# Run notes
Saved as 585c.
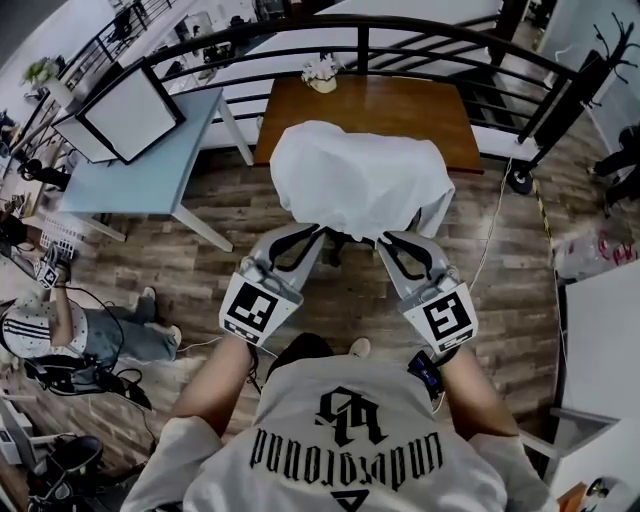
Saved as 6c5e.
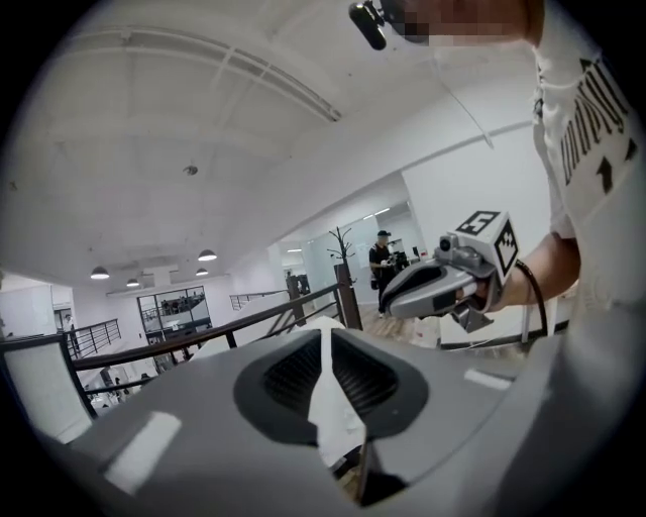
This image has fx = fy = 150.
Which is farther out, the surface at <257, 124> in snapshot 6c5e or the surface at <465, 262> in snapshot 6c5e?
My answer is the surface at <257, 124> in snapshot 6c5e.

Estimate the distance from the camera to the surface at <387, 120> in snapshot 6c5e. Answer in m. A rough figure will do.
1.4 metres, roughly.

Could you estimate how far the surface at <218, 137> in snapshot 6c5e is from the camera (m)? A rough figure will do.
1.7 metres from the camera.

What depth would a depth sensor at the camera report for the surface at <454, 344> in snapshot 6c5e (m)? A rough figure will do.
1.3 metres, roughly.

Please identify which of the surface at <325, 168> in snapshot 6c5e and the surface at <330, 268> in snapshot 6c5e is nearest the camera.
Should be the surface at <325, 168> in snapshot 6c5e.

